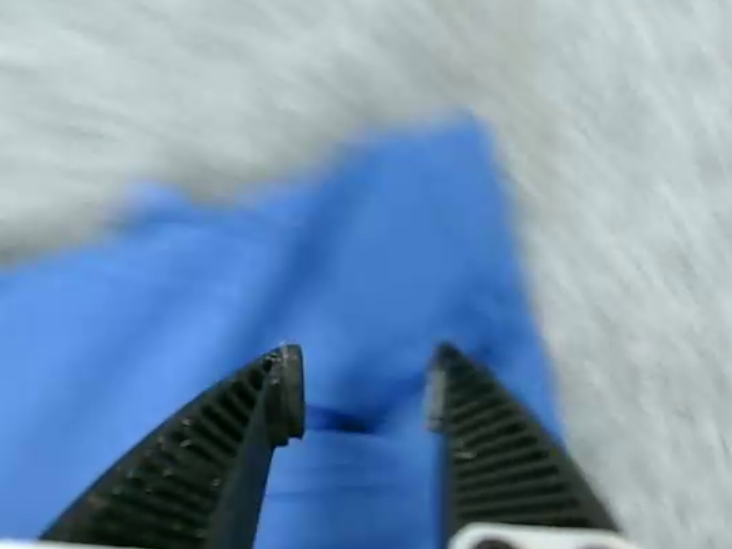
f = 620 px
I want the depth gap: how far behind the blue shirt near (317, 298) is the surface at (713, 22)? (in mm)
28 mm
Identify whichever of the surface at (481, 477) and the surface at (153, 305) lies farther from the camera.
A: the surface at (481, 477)
B: the surface at (153, 305)
B
Find the distance between the surface at (118, 202) and the blue shirt near (317, 298).
A: 35 mm
B: 64 mm
B
I'm trying to figure out if the surface at (118, 202) or the surface at (542, 299) is closer to the camera. Which?
A: the surface at (118, 202)
B: the surface at (542, 299)
A
Can you measure the surface at (542, 299) to the surface at (286, 332)?
A: 82 mm
B: 247 mm
C: 428 mm
D: 143 mm
A
depth from camera for the surface at (426, 228)
A: 89 mm
B: 192 mm
B
Checking: how far is the surface at (286, 332) from my camera right now?
A: 184 mm
B: 350 mm
C: 97 mm
A
Find the real distance, not the image one, between the surface at (153, 305) and the surface at (713, 22).
A: 95 mm
B: 204 mm
B
